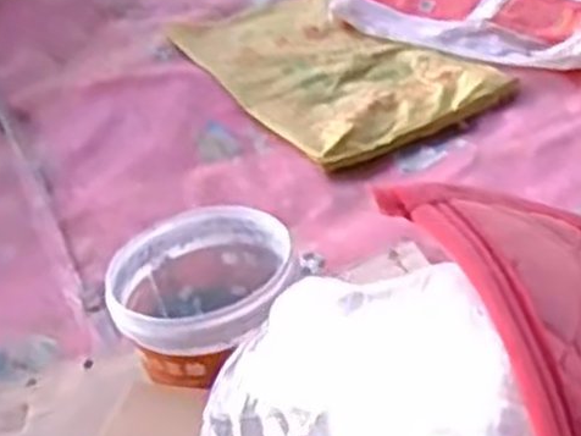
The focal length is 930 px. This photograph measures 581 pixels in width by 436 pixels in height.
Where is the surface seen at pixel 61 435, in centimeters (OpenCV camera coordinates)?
(-25.7, 25.1, 113.3)

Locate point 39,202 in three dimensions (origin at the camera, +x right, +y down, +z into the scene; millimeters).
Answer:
(-362, -23, 1467)

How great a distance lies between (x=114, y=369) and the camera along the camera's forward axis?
3.974ft

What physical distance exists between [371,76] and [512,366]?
1342 millimetres

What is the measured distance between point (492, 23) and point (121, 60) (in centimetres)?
70.4

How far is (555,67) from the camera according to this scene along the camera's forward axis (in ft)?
5.50

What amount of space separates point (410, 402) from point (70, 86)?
140.5 cm

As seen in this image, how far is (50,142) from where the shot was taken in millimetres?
1587

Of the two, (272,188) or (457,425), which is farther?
(272,188)

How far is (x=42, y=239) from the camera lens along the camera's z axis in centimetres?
141.0

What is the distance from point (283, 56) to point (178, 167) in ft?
1.23

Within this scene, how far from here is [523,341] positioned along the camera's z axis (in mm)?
406

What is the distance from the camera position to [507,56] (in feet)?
5.67

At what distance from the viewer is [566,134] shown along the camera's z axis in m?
1.54

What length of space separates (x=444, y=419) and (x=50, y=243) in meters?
1.08

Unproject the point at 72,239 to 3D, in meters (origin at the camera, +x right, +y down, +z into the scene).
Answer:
(-0.305, 0.032, 1.415)

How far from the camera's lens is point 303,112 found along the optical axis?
162.3cm

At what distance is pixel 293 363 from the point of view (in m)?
0.48

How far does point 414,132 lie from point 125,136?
0.47m
